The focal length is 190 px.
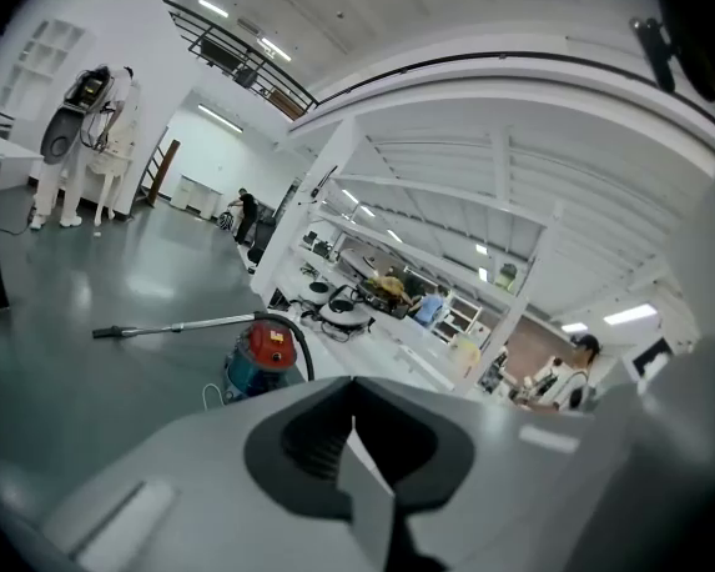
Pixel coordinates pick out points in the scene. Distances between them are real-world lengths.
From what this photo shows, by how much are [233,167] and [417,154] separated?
13.868 feet

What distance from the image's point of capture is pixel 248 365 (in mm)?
772

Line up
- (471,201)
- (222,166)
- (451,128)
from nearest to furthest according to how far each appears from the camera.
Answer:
(471,201) < (451,128) < (222,166)

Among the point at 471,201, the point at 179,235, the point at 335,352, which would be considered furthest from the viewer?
the point at 179,235

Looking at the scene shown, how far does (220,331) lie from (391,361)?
1327 mm

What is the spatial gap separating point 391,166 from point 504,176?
6.385 feet

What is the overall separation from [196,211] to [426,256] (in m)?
5.165

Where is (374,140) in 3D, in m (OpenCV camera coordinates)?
(0.282, -2.173, 2.390)

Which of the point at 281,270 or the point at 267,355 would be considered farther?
the point at 281,270

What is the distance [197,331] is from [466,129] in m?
2.877

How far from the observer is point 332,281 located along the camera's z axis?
1.363 m

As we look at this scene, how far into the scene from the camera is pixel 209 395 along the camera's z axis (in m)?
0.715

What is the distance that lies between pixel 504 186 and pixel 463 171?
2.191 ft

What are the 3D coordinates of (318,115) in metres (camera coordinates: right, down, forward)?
(-0.587, -2.722, 2.336)

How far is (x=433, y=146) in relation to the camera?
1905 mm

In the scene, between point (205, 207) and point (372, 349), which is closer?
point (372, 349)

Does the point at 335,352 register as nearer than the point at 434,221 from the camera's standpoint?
Yes

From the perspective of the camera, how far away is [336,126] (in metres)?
2.094

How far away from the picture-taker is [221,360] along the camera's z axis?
0.955 m

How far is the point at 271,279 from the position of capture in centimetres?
199.7

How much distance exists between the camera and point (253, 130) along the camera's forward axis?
3.415m

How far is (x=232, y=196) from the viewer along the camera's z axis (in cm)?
391.2

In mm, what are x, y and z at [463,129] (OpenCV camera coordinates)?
(1076, -1552, 1411)
